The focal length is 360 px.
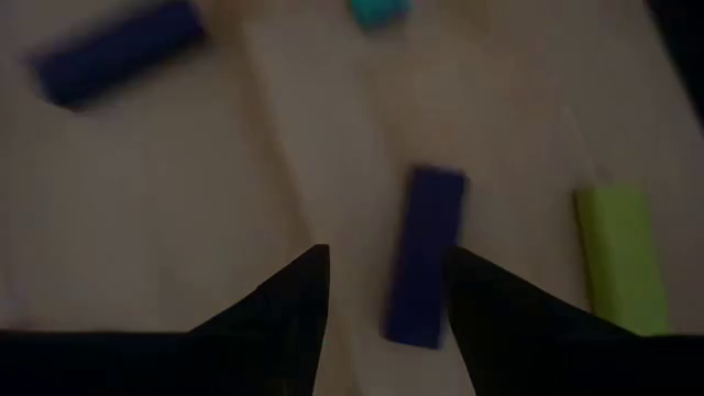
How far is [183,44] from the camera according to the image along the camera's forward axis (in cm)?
16.6

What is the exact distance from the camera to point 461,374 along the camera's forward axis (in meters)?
0.158

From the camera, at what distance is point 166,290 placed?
159 mm

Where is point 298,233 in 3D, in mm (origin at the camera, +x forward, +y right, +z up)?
(163, -25, -15)

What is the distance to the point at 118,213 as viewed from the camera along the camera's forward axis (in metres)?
0.162

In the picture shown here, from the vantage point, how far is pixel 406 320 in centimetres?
15.7

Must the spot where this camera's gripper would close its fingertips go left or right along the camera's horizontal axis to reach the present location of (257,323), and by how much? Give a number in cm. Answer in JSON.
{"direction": "left", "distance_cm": 2.7}

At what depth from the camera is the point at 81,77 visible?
15.9 cm

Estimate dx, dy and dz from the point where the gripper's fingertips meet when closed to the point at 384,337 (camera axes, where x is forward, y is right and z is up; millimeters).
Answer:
(49, 3, -42)

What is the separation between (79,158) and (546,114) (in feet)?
0.727

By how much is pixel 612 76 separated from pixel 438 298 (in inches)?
5.42

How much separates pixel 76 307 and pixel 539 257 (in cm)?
21.1

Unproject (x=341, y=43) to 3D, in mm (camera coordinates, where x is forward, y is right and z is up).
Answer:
(172, -6, 76)

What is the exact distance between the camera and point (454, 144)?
0.168m

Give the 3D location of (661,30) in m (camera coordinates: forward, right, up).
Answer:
(0.175, 0.152, 0.085)

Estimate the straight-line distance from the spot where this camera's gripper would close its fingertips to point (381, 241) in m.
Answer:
0.053

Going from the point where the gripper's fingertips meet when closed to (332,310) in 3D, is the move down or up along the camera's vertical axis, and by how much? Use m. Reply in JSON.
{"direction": "down", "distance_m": 0.030}

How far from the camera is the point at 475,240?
0.537 feet

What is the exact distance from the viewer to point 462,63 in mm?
172

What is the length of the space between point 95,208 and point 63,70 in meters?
0.062

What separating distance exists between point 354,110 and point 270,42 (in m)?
0.053

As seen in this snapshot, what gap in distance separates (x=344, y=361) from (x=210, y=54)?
0.513 feet
